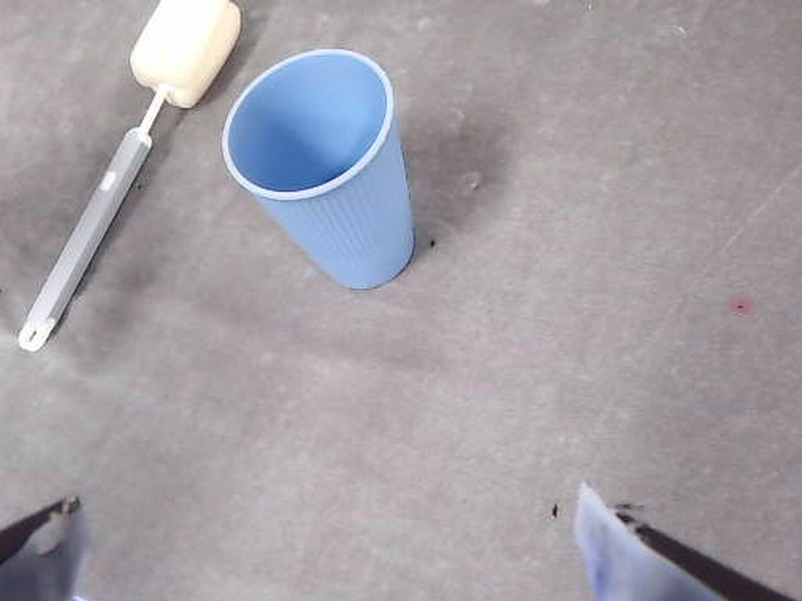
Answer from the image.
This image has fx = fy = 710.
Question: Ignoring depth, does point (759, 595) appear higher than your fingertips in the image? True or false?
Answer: False.

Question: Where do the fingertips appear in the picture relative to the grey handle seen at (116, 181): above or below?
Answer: Below.

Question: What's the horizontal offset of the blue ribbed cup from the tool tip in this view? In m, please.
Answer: 0.014 meters to the left.

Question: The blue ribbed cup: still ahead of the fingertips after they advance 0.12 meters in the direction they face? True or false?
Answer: True.

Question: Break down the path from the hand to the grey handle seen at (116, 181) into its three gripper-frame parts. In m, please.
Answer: 0.150 meters to the left; 0.021 meters up; 0.386 meters forward.

